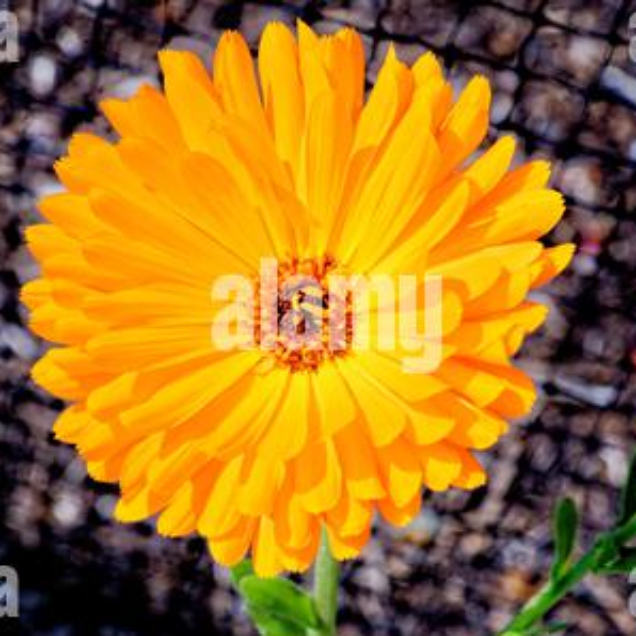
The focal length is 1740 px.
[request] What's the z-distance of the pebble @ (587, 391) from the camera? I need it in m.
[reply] The pebble @ (587, 391) sits about 0.29 m away.
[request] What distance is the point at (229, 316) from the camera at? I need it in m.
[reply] The depth is 0.22 m.
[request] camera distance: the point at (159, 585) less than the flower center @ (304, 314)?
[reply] no
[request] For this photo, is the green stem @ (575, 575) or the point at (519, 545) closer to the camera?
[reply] Should be the green stem @ (575, 575).
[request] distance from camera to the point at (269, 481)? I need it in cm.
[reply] 20 cm.
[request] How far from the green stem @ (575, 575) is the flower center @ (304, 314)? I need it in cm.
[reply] Looks like 5 cm.
